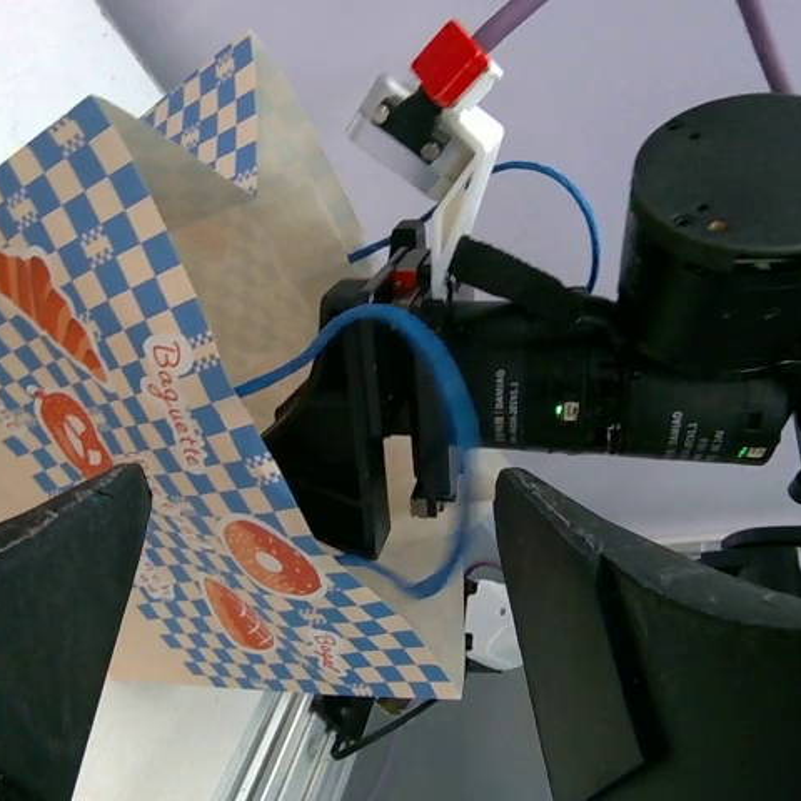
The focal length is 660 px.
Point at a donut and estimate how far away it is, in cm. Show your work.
Location: (271, 559)
Edges: (225, 525), (313, 593)
Apparent size = √((313 - 225)² + (593 - 525)²) = 111 px
Real size ≈ 4.7 cm
Depth = focal length × real size / apparent size = 660 × 4.7 / 111 = 27.9 cm
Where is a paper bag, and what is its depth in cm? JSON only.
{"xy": [32, 349], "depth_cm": 26.7}
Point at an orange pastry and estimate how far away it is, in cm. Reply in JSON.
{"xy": [22, 279], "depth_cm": 24.6}
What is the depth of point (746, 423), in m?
0.200
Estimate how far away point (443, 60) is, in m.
0.198
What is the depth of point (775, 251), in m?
0.147
